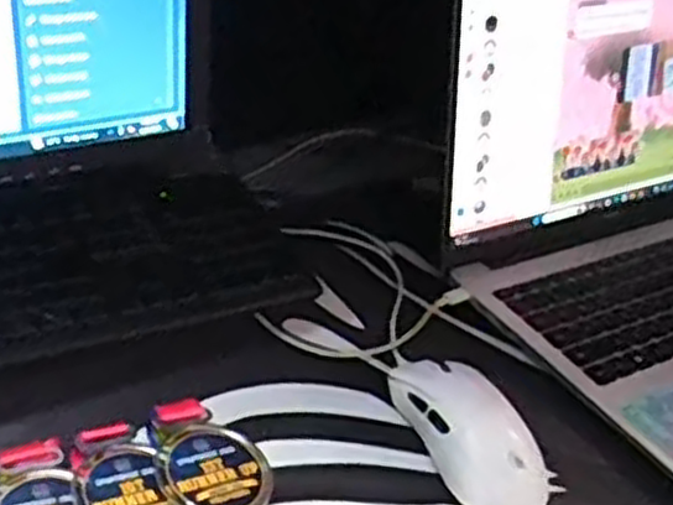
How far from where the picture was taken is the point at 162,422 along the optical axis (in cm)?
48.7

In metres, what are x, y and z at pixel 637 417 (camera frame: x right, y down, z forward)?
(0.181, 0.101, 0.571)

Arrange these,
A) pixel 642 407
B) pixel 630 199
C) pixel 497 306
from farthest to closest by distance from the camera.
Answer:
pixel 630 199, pixel 497 306, pixel 642 407

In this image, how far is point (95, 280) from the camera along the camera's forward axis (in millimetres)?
571

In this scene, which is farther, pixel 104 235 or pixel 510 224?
pixel 510 224

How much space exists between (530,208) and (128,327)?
325mm

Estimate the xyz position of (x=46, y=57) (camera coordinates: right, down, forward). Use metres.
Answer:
(-0.174, -0.117, 0.524)

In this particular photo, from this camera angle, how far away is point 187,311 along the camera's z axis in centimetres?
57.8

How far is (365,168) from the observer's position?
0.802m

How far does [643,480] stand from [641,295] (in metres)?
0.177

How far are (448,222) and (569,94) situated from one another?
0.455ft

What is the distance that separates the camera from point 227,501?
0.455 m

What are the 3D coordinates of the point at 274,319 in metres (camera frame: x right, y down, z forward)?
(-0.043, 0.046, 0.608)

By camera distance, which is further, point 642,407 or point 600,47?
point 600,47

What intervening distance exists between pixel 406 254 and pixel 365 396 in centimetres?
17.7

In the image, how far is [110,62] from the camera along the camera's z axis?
1.807ft

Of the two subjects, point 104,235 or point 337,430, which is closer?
point 337,430

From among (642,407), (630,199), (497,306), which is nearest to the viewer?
(642,407)

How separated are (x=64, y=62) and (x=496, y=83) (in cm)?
29.9

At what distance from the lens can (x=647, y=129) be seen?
755 millimetres

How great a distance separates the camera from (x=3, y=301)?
21.19 inches

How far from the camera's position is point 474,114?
2.135 ft

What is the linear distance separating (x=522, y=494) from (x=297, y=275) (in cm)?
21.9
